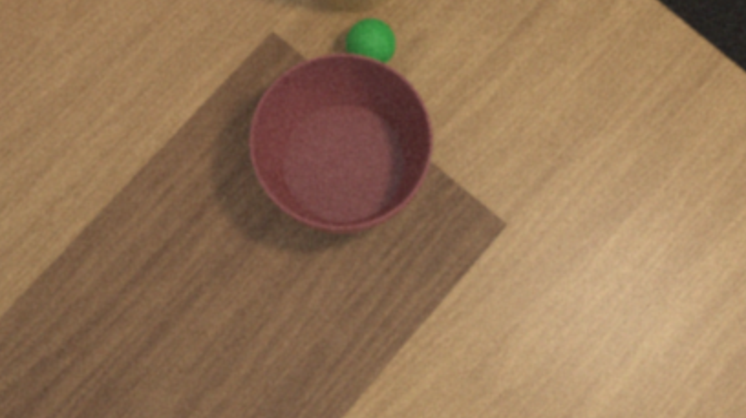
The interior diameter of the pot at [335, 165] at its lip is 0.128 m.
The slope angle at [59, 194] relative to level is 0°.
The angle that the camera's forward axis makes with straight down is 13°.
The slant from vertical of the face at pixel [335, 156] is 90°.
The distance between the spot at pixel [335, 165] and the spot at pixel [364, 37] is 0.101 m.
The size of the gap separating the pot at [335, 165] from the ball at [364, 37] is 0.015 m.
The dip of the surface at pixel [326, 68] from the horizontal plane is 83°.
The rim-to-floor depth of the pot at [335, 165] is 0.062 m.
